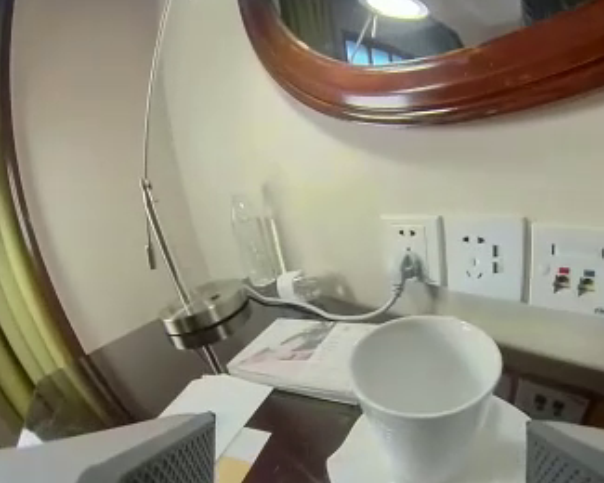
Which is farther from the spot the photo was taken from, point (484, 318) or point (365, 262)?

Point (365, 262).

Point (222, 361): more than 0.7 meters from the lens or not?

No.

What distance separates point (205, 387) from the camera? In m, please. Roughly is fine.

About 0.32 meters.

